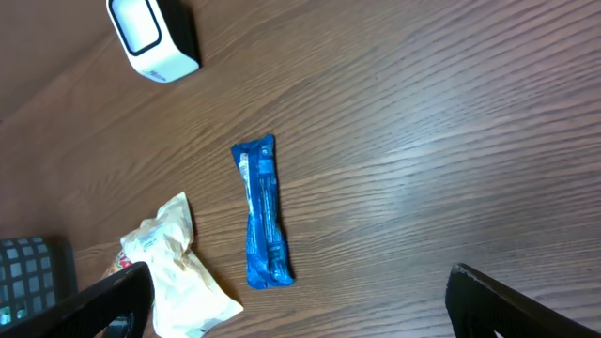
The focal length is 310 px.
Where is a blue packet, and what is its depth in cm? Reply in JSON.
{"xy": [264, 211], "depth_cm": 40.1}
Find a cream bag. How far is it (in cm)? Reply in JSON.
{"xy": [179, 268], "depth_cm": 44.1}
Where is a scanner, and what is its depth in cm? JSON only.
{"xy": [151, 38], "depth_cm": 41.8}
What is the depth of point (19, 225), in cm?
74.3
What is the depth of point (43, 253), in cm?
58.3
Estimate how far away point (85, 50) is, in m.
0.602
